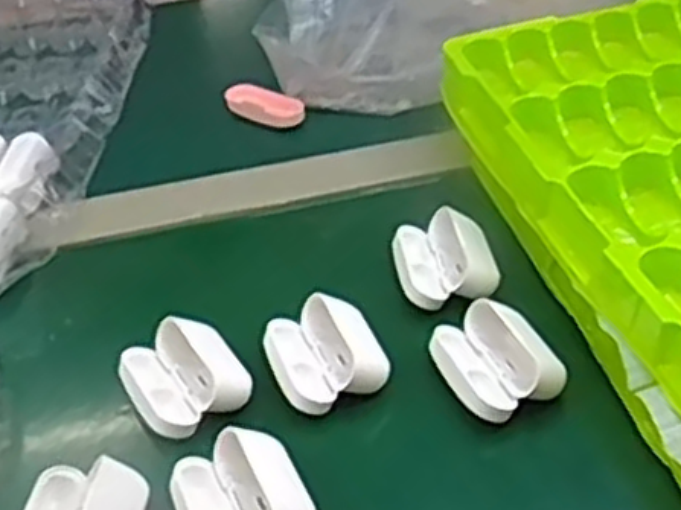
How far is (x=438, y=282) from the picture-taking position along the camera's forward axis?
1.832ft

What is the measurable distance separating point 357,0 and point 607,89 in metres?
0.209

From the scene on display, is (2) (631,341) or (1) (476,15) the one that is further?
(1) (476,15)

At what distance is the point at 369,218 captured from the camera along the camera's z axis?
0.612 m

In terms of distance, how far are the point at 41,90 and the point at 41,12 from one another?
0.149 m

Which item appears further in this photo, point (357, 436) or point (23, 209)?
point (23, 209)

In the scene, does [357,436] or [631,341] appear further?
[357,436]

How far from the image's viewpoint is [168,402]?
508 mm

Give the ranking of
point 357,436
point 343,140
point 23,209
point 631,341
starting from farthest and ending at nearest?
point 343,140, point 23,209, point 357,436, point 631,341

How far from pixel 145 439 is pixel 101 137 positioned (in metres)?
0.293

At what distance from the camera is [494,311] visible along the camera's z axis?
512 mm

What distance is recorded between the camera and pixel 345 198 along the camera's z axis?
0.638m

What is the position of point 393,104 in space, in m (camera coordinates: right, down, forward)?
(0.040, -0.110, 0.730)

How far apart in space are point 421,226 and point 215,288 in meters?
0.129

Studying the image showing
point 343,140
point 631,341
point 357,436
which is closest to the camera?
point 631,341

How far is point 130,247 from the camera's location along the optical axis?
63.3 centimetres

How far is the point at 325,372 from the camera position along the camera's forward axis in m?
0.511

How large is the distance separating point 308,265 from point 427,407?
0.136 meters

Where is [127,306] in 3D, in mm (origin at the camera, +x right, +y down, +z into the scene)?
(-124, 31, 607)

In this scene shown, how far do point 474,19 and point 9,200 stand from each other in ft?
1.187

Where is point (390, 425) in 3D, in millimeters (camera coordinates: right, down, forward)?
(26, 86, 501)

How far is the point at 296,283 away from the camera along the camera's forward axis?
0.592 metres

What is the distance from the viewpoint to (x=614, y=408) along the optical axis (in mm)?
480
